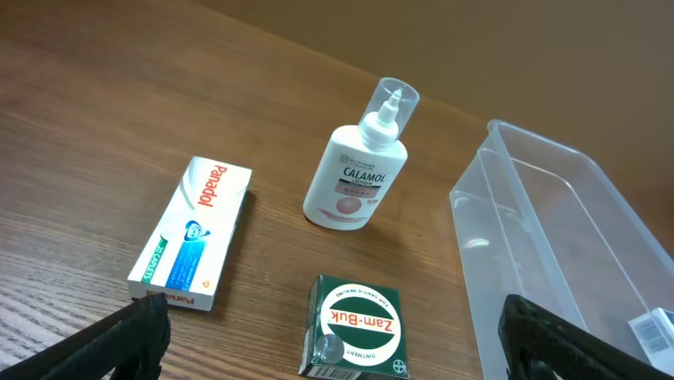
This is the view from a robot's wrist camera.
1. Find the white Calamol bottle. Give the pixel, then the depth in millimeters.
357,170, 260 mm
2. Is the spot at pixel 330,323 in excess of 100 mm from the lens? (Y/N)
Y
3. Which is nearer to us in this shot, the spot at pixel 443,27 or the white Panadol box? Answer in a sentence.
The white Panadol box is closer.
4. Does the green Zam-Buk box fall at a range of less than 410 mm from the camera? (Y/N)
Y
